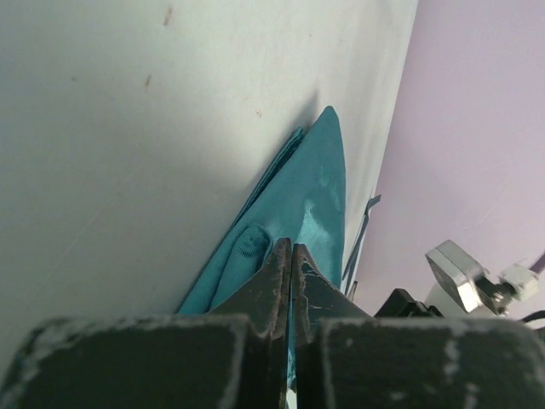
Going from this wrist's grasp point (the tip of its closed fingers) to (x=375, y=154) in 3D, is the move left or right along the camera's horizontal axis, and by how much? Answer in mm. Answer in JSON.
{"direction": "right", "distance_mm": 148}

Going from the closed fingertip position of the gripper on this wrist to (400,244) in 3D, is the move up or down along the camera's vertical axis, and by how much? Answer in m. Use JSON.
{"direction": "down", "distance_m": 0.065}

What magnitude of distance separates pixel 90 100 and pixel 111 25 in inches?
0.53

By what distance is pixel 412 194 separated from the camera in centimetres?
71.4

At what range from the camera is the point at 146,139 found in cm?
8.0

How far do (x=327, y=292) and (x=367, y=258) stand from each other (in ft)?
2.409

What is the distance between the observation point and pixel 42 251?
0.064 metres

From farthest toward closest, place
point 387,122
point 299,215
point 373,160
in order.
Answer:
1. point 387,122
2. point 373,160
3. point 299,215

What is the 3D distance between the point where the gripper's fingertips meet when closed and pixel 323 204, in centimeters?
5.1

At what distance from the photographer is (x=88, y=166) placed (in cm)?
6.8

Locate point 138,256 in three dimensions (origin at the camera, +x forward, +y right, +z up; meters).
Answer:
(0.088, -0.031, -0.012)

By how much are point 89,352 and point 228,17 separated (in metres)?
0.089

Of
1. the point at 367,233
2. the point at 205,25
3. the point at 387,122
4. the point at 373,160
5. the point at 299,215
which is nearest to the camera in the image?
the point at 205,25

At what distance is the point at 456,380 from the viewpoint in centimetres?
2.9

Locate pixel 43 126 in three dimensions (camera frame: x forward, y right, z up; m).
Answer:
(0.058, -0.035, 0.012)

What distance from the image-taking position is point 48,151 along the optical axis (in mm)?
60

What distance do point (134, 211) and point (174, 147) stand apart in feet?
0.060

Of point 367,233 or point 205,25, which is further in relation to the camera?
point 367,233

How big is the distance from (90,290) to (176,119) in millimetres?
42

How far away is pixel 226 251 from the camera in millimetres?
128

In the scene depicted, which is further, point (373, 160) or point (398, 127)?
point (398, 127)

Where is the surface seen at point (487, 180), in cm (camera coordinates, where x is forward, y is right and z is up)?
(65.3, 40.1, 4.5)

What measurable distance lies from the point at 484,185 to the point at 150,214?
0.712 m

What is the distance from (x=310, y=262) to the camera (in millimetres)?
115

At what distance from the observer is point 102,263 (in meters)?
0.078

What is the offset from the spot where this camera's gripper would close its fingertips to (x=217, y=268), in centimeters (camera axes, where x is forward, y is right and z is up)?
(-2.5, -2.7, -0.3)

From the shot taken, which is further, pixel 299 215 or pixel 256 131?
pixel 299 215
